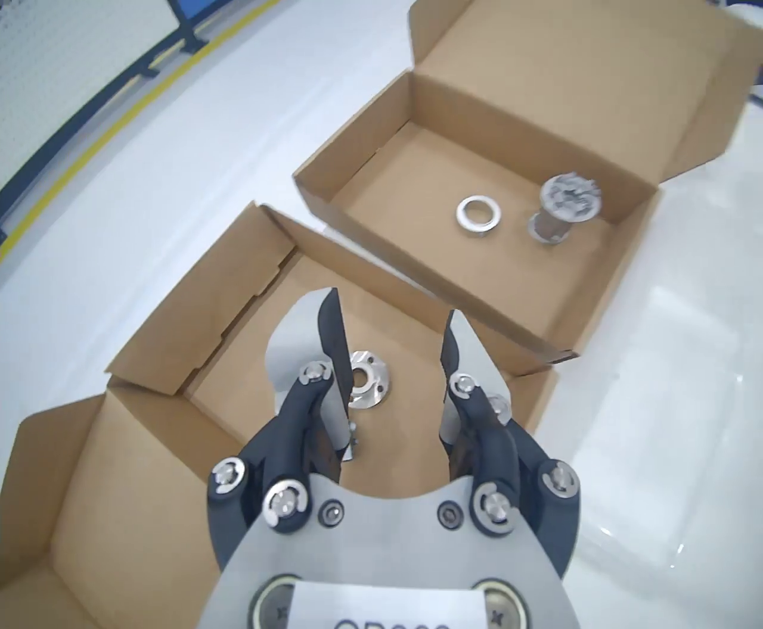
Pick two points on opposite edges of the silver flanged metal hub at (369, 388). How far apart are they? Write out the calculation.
Physical span ≈ 5.5 cm
Edges: (368, 408), (371, 352)
Span in the image = √((371 - 368)² + (408 - 352)²) = 56 px
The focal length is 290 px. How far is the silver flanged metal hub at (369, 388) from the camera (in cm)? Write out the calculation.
Distance = focal length × physical span / span in the image = 290 × 5.5 / 56 = 28.5 cm
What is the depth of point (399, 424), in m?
0.28
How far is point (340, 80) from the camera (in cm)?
45.1
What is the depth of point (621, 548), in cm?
23.2
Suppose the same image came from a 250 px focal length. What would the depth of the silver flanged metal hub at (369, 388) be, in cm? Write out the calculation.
Distance = focal length × physical span / span in the image = 250 × 5.5 / 56 = 24.6 cm
